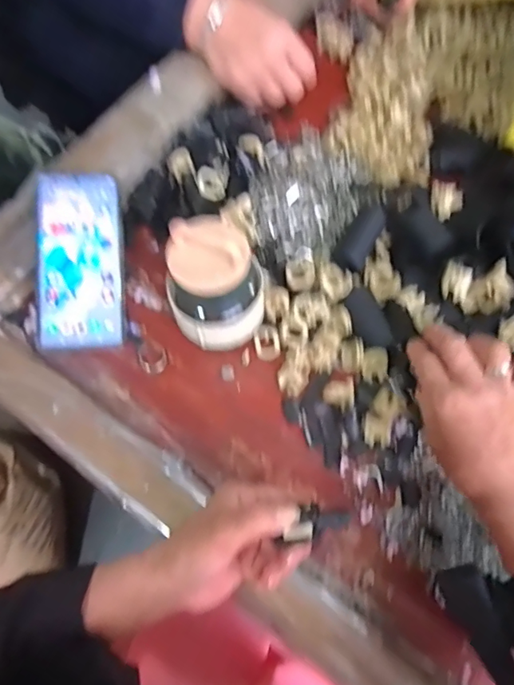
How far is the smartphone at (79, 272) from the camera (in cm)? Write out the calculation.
Opposite edges: (80, 173), (79, 349)
True span across the view ≈ 16.1 cm
Apparent span = √((80 - 79)² + (349 - 173)²) = 176 px
Focal length ≈ 490 px
Distance from the camera = focal length · true span / apparent span = 490 · 16.1 / 176 = 44.8 cm
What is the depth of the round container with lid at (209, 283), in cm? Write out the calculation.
Opposite edges: (215, 215), (215, 351)
True span across the view ≈ 10.7 cm
Apparent span = 351 - 215 = 136 px
Distance from the camera = focal length · true span / apparent span = 490 · 10.7 / 136 = 38.6 cm
